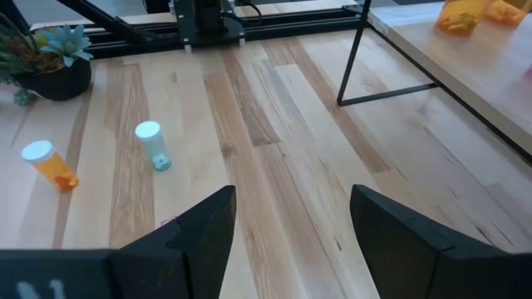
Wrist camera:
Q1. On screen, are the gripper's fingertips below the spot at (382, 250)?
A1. No.

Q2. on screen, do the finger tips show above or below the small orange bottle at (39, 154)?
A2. In the image, the finger tips are below the small orange bottle at (39, 154).

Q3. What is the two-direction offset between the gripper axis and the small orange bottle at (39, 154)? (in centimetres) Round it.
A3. Go 24 centimetres left and 4 centimetres down.

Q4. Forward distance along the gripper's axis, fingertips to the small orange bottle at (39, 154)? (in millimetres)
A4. Roughly 152 millimetres.

